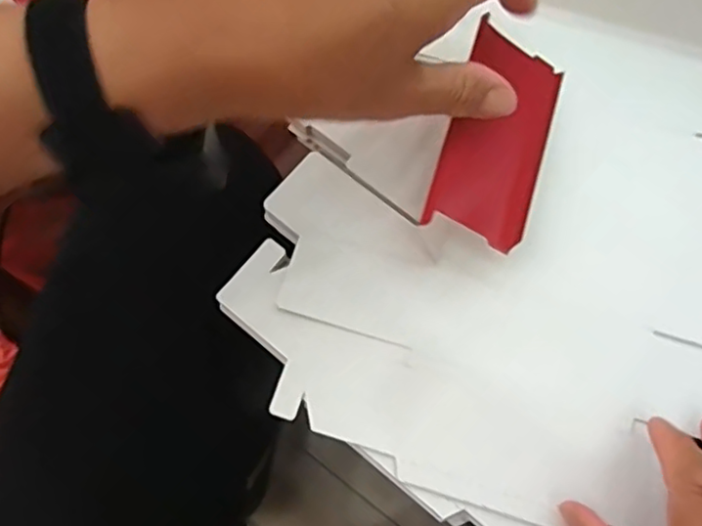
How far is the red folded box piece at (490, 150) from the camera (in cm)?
32.6
